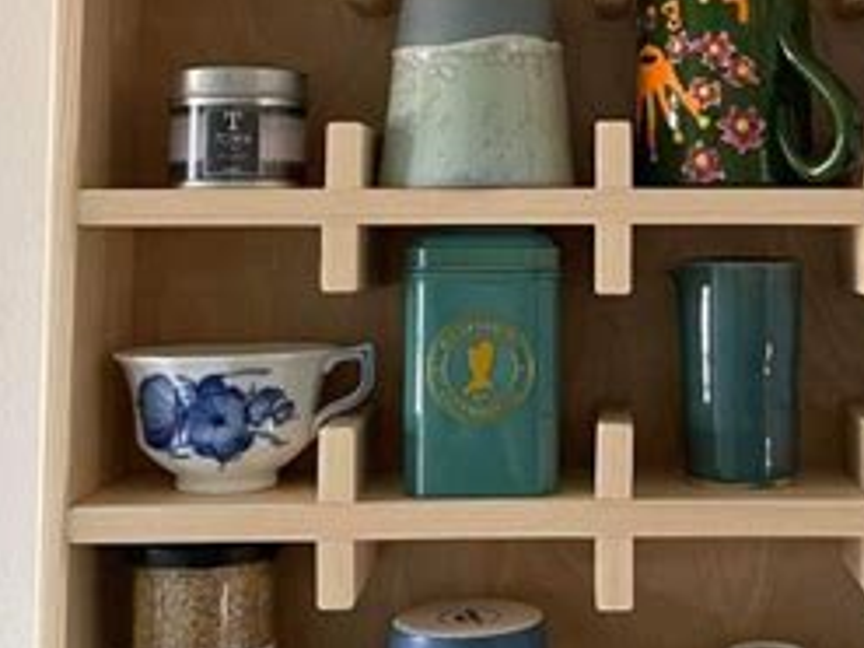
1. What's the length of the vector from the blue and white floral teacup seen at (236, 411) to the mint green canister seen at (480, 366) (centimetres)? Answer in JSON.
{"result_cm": 11.0}
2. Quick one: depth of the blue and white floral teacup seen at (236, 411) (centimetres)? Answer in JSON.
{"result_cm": 99.2}
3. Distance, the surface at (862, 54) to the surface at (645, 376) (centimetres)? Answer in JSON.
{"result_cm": 18.9}
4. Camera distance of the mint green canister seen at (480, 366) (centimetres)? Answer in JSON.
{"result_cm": 99.3}
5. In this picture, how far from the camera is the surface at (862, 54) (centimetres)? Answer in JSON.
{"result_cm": 110.0}
